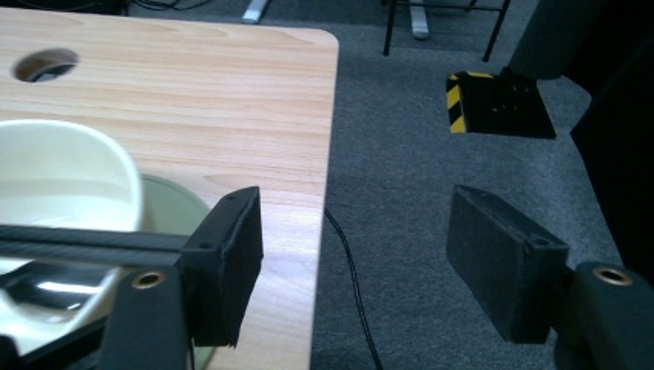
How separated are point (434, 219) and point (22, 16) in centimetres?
91.9

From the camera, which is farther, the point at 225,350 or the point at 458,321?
the point at 458,321

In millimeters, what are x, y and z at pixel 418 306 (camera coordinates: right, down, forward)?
(228, 299, 824)

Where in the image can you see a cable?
[352,269]

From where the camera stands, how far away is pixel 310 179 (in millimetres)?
226

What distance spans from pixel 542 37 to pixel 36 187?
119.2cm

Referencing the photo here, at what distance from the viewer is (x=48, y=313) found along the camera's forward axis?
146 mm

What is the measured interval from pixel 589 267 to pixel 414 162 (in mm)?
1049

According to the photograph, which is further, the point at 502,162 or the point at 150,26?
the point at 502,162

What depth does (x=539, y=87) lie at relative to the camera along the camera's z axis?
4.318 ft

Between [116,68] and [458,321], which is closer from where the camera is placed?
[116,68]

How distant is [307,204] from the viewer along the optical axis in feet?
0.702

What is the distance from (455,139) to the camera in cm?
114.4

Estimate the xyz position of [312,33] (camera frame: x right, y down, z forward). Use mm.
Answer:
(-14, -150, 331)

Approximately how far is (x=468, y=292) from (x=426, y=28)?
3.745 ft

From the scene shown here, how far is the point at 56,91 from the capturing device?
10.55 inches

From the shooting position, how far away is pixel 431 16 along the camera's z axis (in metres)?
1.604

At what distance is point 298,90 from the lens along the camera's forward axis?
0.916 ft
